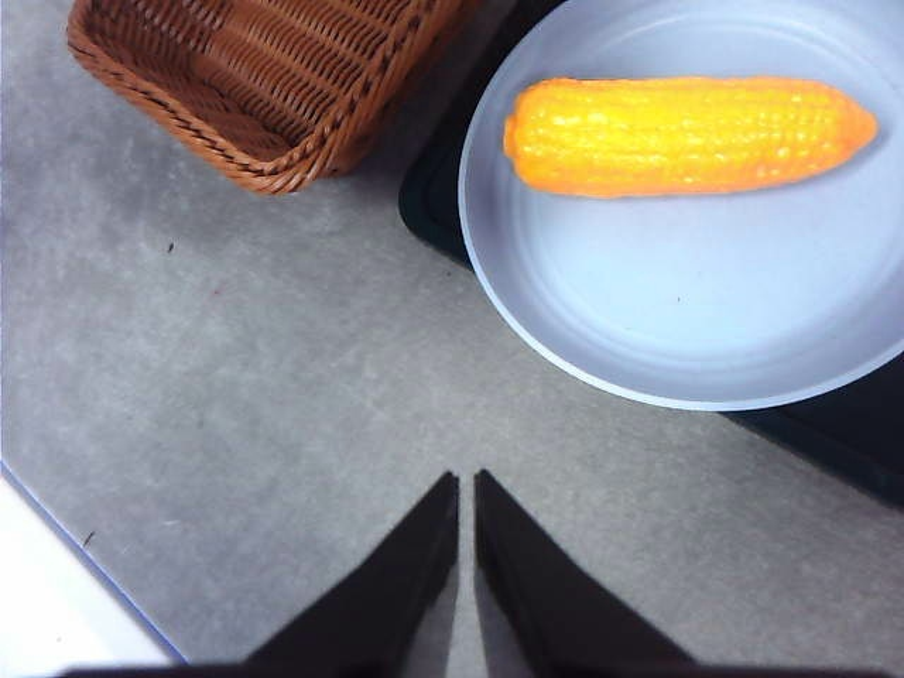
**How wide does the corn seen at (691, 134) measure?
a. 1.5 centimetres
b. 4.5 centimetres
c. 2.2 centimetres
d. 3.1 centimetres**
b

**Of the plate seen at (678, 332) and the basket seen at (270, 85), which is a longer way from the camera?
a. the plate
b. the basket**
b

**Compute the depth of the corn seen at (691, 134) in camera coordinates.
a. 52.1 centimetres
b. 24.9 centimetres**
b

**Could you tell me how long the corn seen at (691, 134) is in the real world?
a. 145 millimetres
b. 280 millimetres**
a

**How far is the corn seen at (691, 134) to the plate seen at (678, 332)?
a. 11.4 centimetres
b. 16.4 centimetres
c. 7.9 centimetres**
c

